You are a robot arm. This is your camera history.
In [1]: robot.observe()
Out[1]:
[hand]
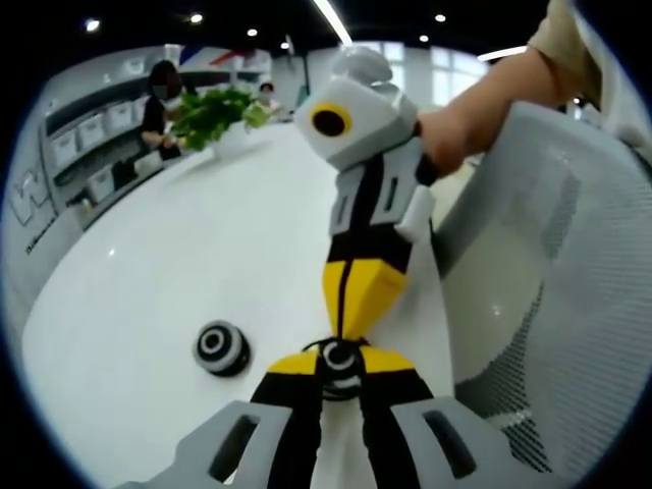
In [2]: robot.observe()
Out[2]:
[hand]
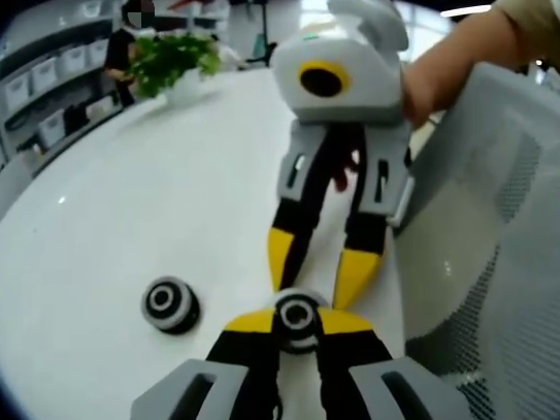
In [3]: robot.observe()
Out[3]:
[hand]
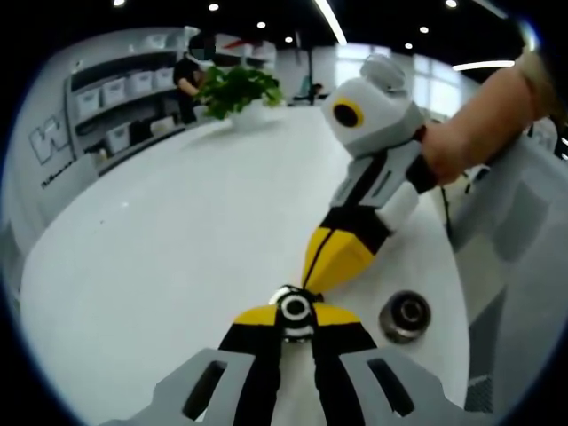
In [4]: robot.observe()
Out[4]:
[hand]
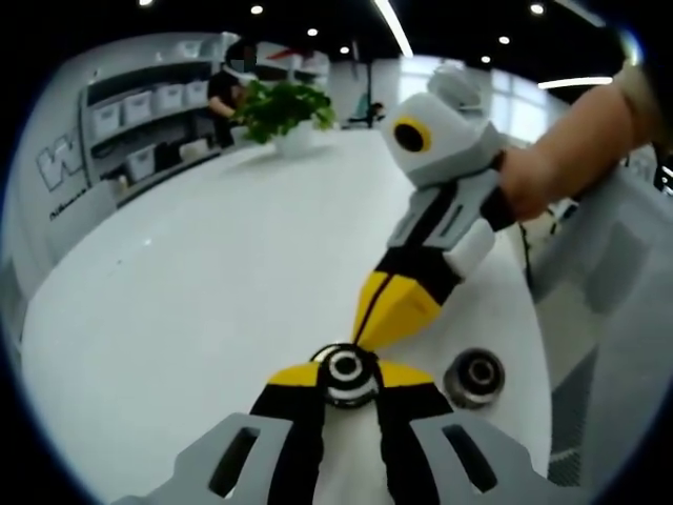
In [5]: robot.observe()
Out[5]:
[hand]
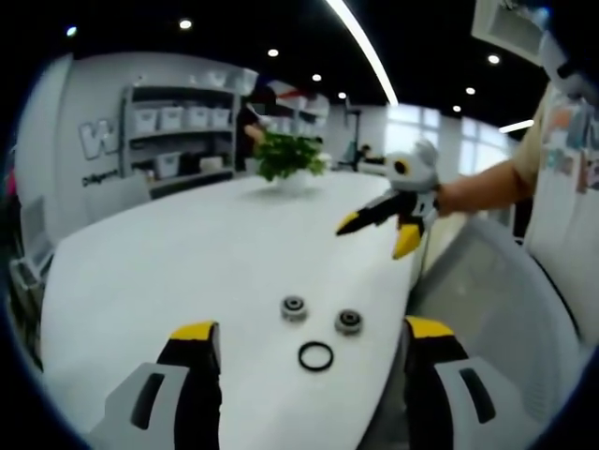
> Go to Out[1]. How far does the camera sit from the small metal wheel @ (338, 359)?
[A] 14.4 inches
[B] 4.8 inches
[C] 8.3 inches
[B]
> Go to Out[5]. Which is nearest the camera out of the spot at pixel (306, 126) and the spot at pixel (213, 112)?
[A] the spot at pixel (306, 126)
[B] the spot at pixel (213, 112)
[B]
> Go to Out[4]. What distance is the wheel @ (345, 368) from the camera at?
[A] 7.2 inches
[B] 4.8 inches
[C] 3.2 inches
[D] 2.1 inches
[B]
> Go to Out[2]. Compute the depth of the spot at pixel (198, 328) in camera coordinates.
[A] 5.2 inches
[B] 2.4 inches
[A]
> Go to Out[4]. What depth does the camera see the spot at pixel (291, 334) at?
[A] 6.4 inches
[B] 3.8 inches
[A]
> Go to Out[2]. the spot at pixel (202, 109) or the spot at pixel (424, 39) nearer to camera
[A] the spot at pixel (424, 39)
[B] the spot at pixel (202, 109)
[B]
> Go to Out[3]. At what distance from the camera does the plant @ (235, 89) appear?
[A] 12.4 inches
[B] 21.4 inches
[B]
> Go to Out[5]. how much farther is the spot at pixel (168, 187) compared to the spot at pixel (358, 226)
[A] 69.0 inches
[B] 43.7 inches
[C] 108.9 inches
[A]
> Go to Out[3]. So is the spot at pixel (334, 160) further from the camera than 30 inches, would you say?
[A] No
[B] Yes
[A]
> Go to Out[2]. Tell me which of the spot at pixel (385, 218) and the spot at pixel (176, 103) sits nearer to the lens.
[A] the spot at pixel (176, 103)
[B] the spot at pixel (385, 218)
[B]
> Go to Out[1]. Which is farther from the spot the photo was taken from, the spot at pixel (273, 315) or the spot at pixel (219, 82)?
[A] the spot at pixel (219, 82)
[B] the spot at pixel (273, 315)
[A]
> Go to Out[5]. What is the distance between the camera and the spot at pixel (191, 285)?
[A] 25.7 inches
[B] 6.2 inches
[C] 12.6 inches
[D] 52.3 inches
[C]
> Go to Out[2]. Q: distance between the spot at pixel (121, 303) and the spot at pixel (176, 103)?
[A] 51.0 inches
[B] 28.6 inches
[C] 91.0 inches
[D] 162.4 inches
[B]
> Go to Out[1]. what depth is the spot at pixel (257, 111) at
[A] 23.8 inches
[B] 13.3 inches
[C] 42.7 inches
[A]
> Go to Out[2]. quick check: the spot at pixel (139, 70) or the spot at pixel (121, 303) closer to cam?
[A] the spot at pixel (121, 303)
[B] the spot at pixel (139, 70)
[A]
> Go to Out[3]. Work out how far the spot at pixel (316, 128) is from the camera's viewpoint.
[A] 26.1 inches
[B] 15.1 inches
[A]
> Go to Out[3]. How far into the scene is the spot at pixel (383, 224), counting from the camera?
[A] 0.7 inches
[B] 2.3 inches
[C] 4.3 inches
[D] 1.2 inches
[C]
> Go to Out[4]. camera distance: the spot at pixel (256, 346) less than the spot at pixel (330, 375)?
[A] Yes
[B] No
[B]
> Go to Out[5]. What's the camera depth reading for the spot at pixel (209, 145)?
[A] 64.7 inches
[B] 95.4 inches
[B]
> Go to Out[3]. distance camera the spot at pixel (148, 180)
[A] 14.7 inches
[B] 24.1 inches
[A]
